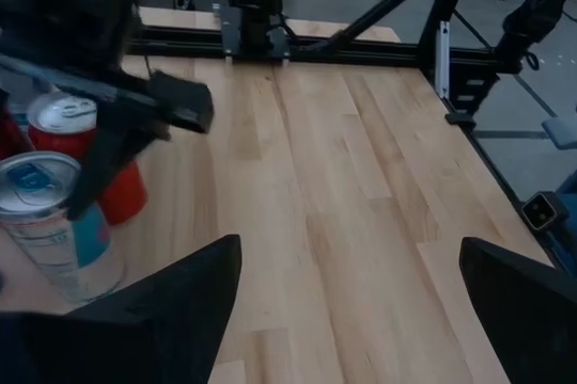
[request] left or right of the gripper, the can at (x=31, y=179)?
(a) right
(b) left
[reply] b
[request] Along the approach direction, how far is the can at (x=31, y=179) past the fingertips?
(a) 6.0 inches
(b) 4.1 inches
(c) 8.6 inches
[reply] b
